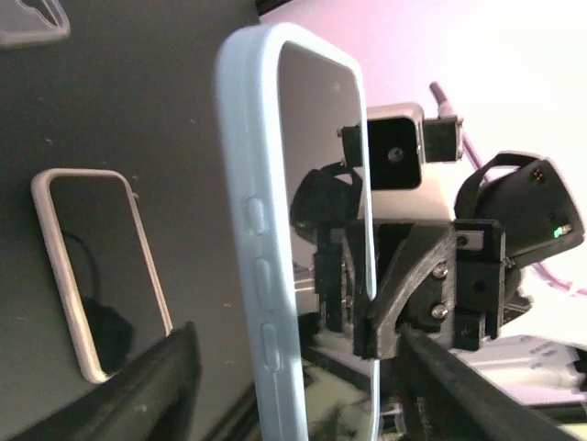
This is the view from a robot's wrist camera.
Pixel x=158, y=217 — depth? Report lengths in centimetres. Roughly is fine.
34 cm.

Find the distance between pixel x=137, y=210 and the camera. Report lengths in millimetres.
306 mm.

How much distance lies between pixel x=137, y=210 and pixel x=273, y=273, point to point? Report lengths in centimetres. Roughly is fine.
27 cm.

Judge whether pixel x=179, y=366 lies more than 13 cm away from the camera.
No.

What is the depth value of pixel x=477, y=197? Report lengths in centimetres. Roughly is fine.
25 cm.

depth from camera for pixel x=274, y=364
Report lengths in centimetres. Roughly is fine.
8 cm.

